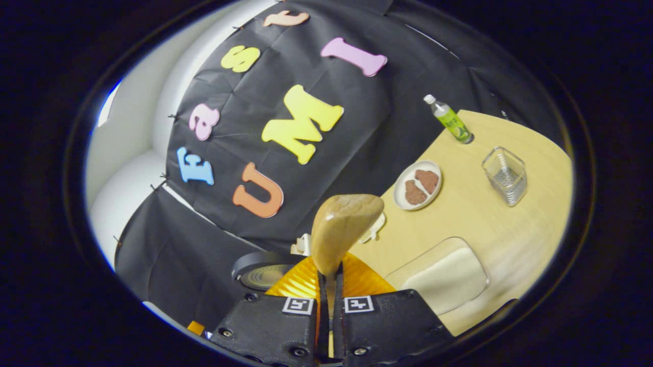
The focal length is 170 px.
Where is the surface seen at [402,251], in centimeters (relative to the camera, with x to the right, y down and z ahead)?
(23.3, 22.6, 43.4)

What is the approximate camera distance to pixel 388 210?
624 millimetres

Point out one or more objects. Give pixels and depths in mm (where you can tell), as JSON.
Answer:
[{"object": "wooden spoon", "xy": [343, 227], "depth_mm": 83}, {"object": "glass rice dish", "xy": [445, 275]}, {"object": "cooker lid", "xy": [265, 275]}, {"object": "wire chopstick holder", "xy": [505, 175]}, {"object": "green bottle", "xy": [451, 119], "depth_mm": 336}]

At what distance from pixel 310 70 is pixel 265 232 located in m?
1.04

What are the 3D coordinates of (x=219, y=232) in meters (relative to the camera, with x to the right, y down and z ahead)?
(-0.676, 0.323, 0.830)

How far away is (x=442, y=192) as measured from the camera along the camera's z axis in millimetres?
422

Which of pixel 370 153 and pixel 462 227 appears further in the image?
pixel 370 153

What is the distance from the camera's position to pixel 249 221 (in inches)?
35.82

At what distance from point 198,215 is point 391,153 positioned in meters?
1.19

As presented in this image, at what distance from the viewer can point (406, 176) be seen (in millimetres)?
599

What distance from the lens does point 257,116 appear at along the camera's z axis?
71.1 cm

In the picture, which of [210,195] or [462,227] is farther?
[210,195]

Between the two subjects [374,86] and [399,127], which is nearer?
[374,86]

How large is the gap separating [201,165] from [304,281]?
1.03m

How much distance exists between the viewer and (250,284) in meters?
0.33

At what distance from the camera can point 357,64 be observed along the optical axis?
1.754 feet

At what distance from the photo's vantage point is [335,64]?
553 mm

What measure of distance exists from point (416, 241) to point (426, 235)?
4.0 centimetres
